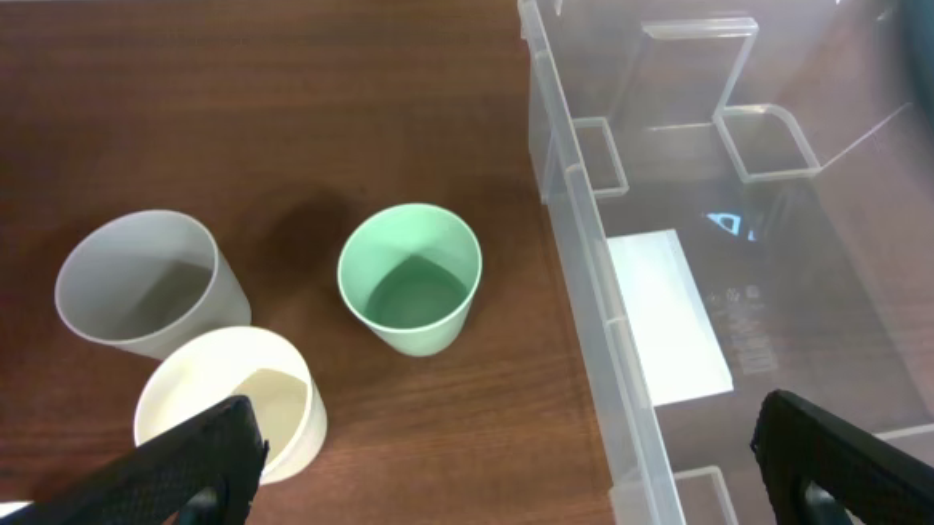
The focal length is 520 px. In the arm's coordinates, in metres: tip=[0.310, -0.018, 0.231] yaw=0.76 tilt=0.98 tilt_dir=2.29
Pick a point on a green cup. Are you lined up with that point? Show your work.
Green cup: pixel (410, 252)
Where the gripper would land if it went straight down: (484, 501)
Gap right in the image ≈ -0.054 m
Gap up in the image ≈ 0.141 m
Image right, in the arm's axes = (cos(yaw), sin(yaw)) = (cos(0.76), sin(0.76)) = (0.725, 0.689)
Image up, in the arm's axes = (-sin(yaw), cos(yaw)) = (-0.689, 0.725)
Move = gap right · image right + gap up · image up = -0.054 · (0.725, 0.689) + 0.141 · (-0.689, 0.725) = (-0.136, 0.065) m
New position = tip + move = (0.310, -0.018) + (-0.136, 0.065) = (0.174, 0.047) m
Length of the move = √((-0.136)² + 0.065²) = 0.151 m
Lined up (within 0.02 m)? 0.151 ≥ 0.02, so no
